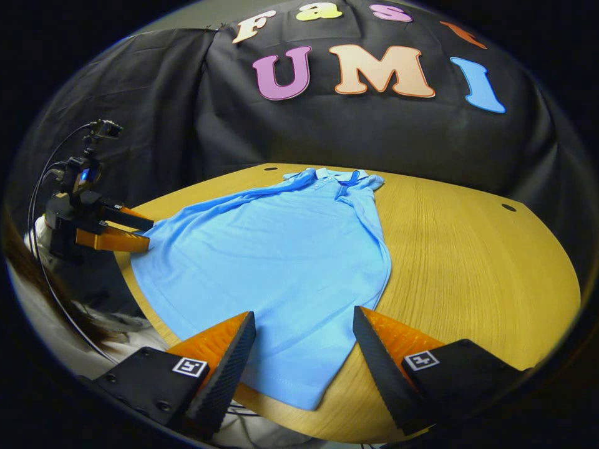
> I'd like to know the distance between pixel (303, 144) and pixel (288, 358). I need it in inches. Number only.
32.2
> Is pixel (339, 249) nearer the camera than pixel (343, 100) is? Reply YES or NO.
YES
> Which has the larger depth value, pixel (303, 144) or pixel (288, 358)?
pixel (303, 144)
> Can you tell me whether pixel (470, 187) or pixel (409, 201) is closer to the camera?
pixel (409, 201)
> For this image, determine the depth of pixel (399, 194). I need it in inches. Number only.
17.0
